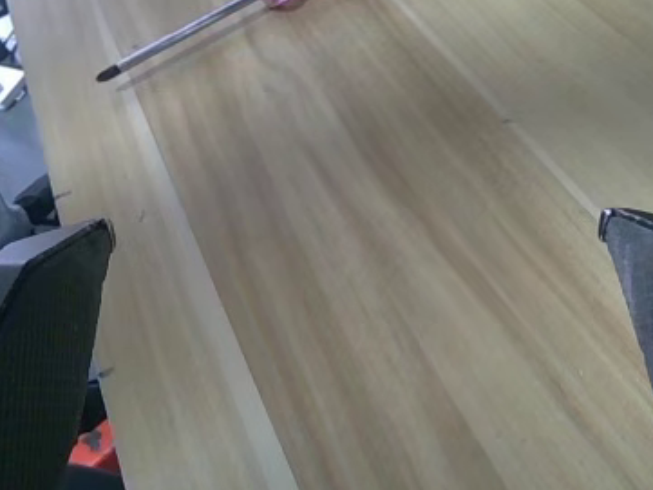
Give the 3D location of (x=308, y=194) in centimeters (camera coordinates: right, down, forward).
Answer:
(-0.8, -2.2, 30.0)

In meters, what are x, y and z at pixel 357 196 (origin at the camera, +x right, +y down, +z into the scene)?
(0.012, -0.020, 0.294)

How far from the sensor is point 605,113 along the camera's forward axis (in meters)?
0.29

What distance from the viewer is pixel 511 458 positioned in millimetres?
229

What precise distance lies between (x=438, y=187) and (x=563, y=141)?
0.172ft

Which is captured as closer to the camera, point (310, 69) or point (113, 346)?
point (113, 346)

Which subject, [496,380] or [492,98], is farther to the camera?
[492,98]

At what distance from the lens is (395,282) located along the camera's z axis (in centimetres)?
27.0

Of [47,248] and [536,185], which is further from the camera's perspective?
[536,185]

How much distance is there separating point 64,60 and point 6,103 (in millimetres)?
1127

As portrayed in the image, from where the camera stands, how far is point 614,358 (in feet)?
0.78

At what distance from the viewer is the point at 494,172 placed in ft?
0.94

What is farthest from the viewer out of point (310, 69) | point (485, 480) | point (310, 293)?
point (310, 69)

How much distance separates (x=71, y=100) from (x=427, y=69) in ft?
0.61

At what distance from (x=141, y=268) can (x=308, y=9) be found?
0.16 meters

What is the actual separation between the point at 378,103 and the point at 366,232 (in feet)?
0.22

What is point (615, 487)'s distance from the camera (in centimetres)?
21.8

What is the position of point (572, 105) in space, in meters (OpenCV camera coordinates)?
(0.101, -0.058, 0.294)

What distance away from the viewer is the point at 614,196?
26.7cm

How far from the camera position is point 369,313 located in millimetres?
266

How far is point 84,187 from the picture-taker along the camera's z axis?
33.0 centimetres

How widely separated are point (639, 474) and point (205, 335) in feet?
0.50

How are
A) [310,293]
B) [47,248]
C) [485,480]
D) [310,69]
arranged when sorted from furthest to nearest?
[310,69], [310,293], [485,480], [47,248]
